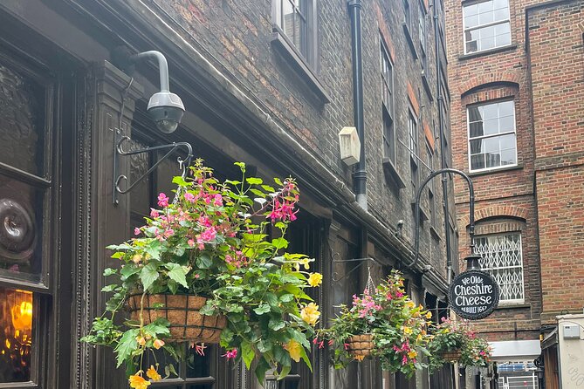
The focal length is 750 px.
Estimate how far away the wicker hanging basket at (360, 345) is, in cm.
640.6
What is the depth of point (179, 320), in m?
2.92
